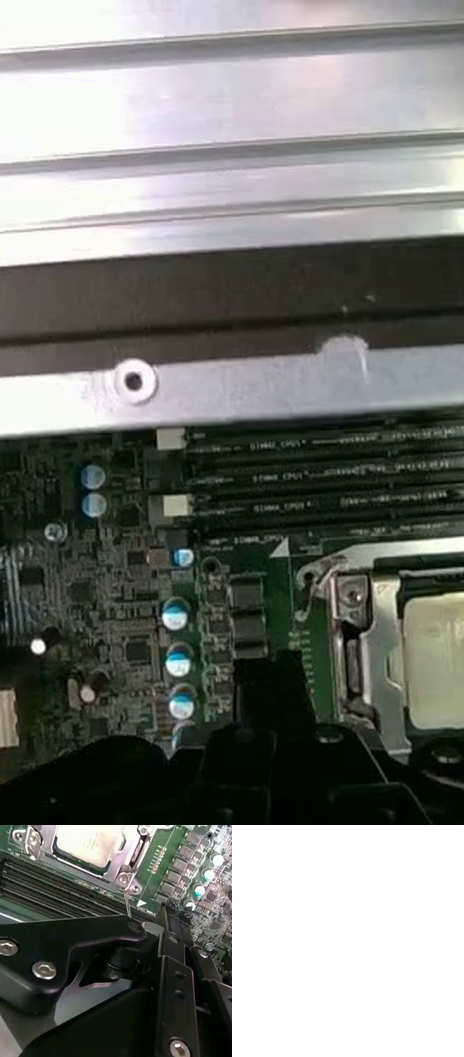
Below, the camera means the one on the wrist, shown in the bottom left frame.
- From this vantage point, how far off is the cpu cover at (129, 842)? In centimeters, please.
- 18.9 centimeters
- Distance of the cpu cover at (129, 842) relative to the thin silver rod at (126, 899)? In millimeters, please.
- 45 millimeters
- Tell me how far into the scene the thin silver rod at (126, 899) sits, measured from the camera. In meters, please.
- 0.214 meters
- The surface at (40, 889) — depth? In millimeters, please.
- 221 millimeters
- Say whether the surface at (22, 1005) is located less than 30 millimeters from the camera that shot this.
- no
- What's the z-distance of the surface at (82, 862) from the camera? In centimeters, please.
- 20.3 centimeters
